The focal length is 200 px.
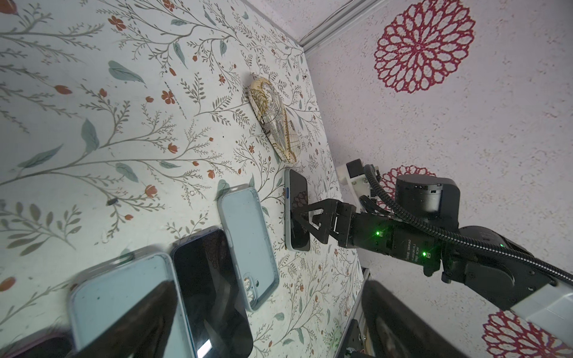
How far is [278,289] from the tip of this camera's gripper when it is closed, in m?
0.239

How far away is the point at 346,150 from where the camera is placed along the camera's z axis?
672mm

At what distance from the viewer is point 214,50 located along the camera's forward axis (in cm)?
31.4

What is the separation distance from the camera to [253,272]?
10.84 inches

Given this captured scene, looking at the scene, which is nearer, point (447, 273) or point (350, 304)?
point (447, 273)

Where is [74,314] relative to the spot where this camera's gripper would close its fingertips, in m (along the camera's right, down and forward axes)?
(-0.141, 0.042, 0.047)

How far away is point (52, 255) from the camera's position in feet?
0.465

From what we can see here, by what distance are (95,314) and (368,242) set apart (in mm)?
318

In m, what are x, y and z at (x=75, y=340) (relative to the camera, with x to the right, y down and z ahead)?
(-0.137, 0.107, 0.140)

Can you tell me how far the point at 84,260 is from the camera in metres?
0.154

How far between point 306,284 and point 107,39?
42.0cm

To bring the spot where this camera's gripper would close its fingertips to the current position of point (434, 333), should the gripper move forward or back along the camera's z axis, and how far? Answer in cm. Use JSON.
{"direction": "back", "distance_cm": 3.4}

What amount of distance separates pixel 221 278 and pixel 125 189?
5.25 inches

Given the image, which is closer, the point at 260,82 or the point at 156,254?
the point at 156,254

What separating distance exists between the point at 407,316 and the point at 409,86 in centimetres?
64.4

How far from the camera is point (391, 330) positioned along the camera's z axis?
0.241ft

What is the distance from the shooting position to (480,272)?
22.6 cm

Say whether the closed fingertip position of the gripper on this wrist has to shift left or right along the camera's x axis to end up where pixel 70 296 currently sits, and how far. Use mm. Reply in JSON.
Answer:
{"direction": "left", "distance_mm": 144}

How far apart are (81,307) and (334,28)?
2.537 ft

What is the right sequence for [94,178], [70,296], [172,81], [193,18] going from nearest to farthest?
1. [70,296]
2. [94,178]
3. [172,81]
4. [193,18]

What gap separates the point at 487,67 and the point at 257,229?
61.8 centimetres

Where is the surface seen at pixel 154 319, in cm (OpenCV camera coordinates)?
(-4.5, 5.1, 7.7)

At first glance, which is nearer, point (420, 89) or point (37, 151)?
point (37, 151)

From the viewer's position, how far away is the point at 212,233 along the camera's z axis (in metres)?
0.238

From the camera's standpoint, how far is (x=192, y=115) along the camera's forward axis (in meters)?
0.257

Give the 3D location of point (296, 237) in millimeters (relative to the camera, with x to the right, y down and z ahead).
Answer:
(42, 100, 356)

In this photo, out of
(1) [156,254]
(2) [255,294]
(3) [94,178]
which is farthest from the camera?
(2) [255,294]
